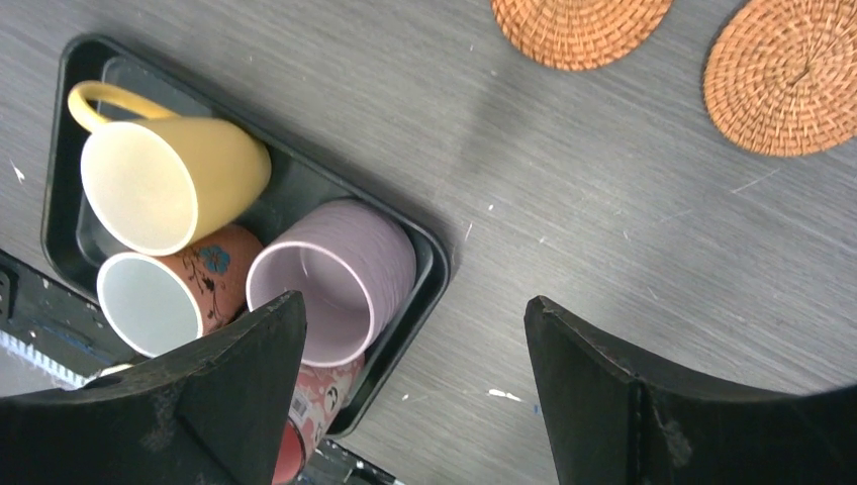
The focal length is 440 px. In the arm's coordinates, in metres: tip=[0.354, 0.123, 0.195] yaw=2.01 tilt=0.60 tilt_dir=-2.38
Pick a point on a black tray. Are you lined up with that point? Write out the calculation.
Black tray: pixel (79, 245)
Going straight down, the gripper lands at: (472, 196)
Gap right in the picture ≈ -0.385 m
Gap up in the picture ≈ -0.064 m
Picture right, in the arm's axes = (cos(yaw), sin(yaw)) = (cos(2.01), sin(2.01)) = (-0.425, 0.905)
Picture up, in the arm's axes = (-sin(yaw), cos(yaw)) = (-0.905, -0.425)
Move = gap right × picture right + gap up × picture up = -0.385 × (-0.425, 0.905) + (-0.064) × (-0.905, -0.425) = (0.222, -0.321) m
Goal = tip + move = (0.354, 0.123) + (0.222, -0.321) = (0.576, -0.198) m
Distance to move = √(0.222² + (-0.321)²) = 0.390 m
Lined up (within 0.02 m)? 0.390 ≥ 0.02, so no
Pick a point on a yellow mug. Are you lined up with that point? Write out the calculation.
Yellow mug: pixel (174, 169)
Going straight down, the gripper lands at: (472, 196)
Gap right in the picture ≈ -0.163 m
Gap up in the picture ≈ 0.029 m
Picture right, in the arm's axes = (cos(yaw), sin(yaw)) = (cos(2.01), sin(2.01)) = (-0.425, 0.905)
Picture up, in the arm's axes = (-sin(yaw), cos(yaw)) = (-0.905, -0.425)
Move = gap right × picture right + gap up × picture up = -0.163 × (-0.425, 0.905) + 0.029 × (-0.905, -0.425) = (0.043, -0.160) m
Goal = tip + move = (0.354, 0.123) + (0.043, -0.160) = (0.397, -0.037) m
Distance to move = √(0.043² + (-0.160)²) = 0.166 m
Lined up (within 0.02 m)? 0.166 ≥ 0.02, so no
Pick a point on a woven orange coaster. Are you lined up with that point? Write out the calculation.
Woven orange coaster: pixel (575, 34)
Going straight down, the gripper lands at: (472, 196)
Gap right in the picture ≈ 0.061 m
Gap up in the picture ≈ 0.104 m
Picture right, in the arm's axes = (cos(yaw), sin(yaw)) = (cos(2.01), sin(2.01)) = (-0.425, 0.905)
Picture up, in the arm's axes = (-sin(yaw), cos(yaw)) = (-0.905, -0.425)
Move = gap right × picture right + gap up × picture up = 0.061 × (-0.425, 0.905) + 0.104 × (-0.905, -0.425) = (-0.120, 0.011) m
Goal = tip + move = (0.354, 0.123) + (-0.120, 0.011) = (0.234, 0.134) m
Distance to move = √((-0.120)² + 0.011²) = 0.121 m
Lined up (within 0.02 m)? 0.121 ≥ 0.02, so no
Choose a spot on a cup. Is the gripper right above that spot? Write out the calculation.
Cup: pixel (341, 258)
Going straight down, the gripper lands at: (472, 196)
Gap right in the picture ≈ -0.070 m
Gap up in the picture ≈ -0.025 m
Picture right, in the arm's axes = (cos(yaw), sin(yaw)) = (cos(2.01), sin(2.01)) = (-0.425, 0.905)
Picture up, in the arm's axes = (-sin(yaw), cos(yaw)) = (-0.905, -0.425)
Move = gap right × picture right + gap up × picture up = -0.070 × (-0.425, 0.905) + (-0.025) × (-0.905, -0.425) = (0.052, -0.053) m
Goal = tip + move = (0.354, 0.123) + (0.052, -0.053) = (0.406, 0.070) m
Distance to move = √(0.052² + (-0.053)²) = 0.074 m
Lined up (within 0.02 m)? 0.074 ≥ 0.02, so no
